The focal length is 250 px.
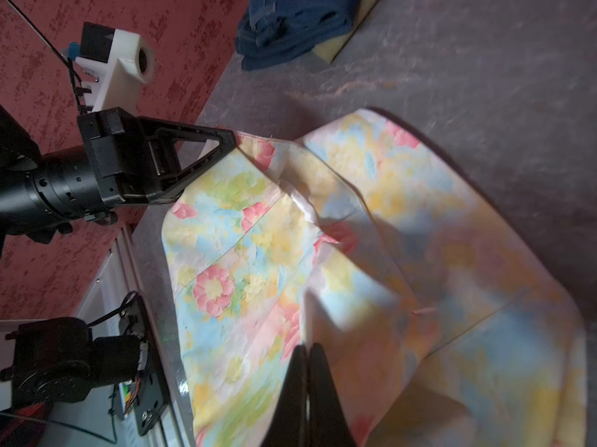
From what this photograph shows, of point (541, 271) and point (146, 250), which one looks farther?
point (146, 250)

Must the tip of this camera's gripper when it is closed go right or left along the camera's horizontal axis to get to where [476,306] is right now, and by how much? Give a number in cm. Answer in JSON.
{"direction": "right", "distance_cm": 12.5}

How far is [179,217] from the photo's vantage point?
259 millimetres

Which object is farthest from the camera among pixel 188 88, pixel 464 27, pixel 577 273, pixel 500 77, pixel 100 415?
pixel 188 88

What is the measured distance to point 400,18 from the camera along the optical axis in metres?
0.286

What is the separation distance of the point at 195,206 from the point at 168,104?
0.397 metres

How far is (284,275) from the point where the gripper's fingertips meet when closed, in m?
0.150

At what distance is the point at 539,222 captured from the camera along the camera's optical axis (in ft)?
0.572

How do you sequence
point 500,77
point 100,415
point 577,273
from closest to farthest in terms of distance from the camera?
point 577,273 < point 500,77 < point 100,415

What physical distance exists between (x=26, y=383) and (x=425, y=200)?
1.455 feet

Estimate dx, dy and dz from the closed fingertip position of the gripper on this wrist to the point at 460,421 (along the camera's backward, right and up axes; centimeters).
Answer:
(-6.6, 10.2, -7.0)

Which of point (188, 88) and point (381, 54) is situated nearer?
point (381, 54)

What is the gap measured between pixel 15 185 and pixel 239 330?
0.212 m

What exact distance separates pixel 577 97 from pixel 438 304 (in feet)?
0.570

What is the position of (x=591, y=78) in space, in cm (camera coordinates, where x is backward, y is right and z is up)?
(-17.6, 21.3, 9.8)

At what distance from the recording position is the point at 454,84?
0.761 feet

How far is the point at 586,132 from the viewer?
0.171m

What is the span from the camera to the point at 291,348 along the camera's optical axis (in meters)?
0.214

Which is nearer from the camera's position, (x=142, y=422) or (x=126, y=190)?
(x=126, y=190)

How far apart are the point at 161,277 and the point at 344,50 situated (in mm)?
443

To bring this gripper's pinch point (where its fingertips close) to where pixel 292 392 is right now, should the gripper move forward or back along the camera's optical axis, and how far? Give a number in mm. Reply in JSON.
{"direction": "back", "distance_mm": 24}

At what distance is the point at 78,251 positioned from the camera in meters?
0.577

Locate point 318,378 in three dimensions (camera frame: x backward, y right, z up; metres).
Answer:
(-0.076, 0.006, -0.044)

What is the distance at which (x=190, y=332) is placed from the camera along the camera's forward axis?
263 millimetres

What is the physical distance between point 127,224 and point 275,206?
519mm

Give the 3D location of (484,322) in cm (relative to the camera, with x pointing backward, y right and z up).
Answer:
(-17.3, 12.9, -6.4)

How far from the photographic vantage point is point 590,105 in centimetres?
17.3
